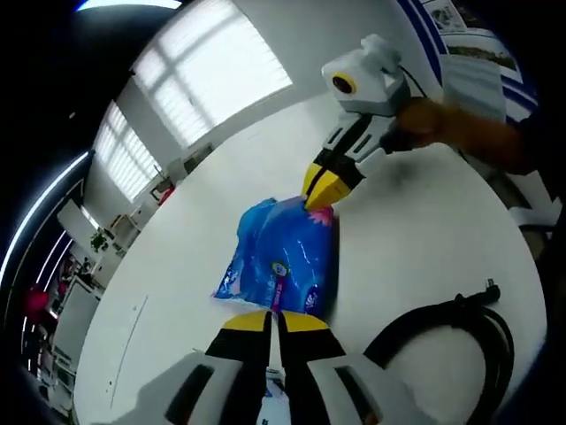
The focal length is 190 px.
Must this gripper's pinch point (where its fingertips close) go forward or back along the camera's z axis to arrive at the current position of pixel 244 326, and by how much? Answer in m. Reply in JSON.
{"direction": "back", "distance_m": 0.039}

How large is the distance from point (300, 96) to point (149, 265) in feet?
6.487

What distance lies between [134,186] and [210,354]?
4.465 m

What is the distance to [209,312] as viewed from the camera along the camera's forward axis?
0.641 ft

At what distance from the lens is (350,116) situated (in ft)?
0.598

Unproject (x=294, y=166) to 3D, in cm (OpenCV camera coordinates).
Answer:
(3.0, -11.5, 36.1)

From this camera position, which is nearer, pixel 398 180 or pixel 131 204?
pixel 398 180

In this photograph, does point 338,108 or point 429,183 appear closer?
point 429,183

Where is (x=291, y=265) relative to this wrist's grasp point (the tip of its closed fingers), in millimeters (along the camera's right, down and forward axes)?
(12, -17, 27)

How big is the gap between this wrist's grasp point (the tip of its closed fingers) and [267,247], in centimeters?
5.1

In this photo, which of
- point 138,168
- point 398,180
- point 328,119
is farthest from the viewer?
point 138,168

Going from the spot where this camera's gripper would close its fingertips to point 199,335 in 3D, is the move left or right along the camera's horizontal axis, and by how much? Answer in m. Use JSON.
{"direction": "left", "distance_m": 0.091}

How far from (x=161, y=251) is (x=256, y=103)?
1.939 m

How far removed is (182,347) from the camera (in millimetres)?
171

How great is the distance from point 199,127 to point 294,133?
83.03 inches

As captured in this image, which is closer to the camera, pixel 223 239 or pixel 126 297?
pixel 223 239

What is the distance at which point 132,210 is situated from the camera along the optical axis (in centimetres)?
369.9

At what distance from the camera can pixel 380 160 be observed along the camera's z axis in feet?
0.484

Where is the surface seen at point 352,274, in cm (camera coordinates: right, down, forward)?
(6.2, 4.3, 15.0)

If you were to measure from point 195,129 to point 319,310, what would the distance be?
2.649 m

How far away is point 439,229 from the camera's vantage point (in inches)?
5.00

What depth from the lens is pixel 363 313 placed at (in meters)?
0.121

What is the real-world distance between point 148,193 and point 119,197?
4.943 ft

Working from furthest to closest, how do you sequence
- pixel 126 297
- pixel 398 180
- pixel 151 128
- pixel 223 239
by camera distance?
pixel 151 128 → pixel 126 297 → pixel 223 239 → pixel 398 180

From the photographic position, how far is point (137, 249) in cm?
59.6

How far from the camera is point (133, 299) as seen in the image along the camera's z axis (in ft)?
1.050

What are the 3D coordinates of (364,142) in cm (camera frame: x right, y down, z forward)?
(8.1, -7.7, 15.5)
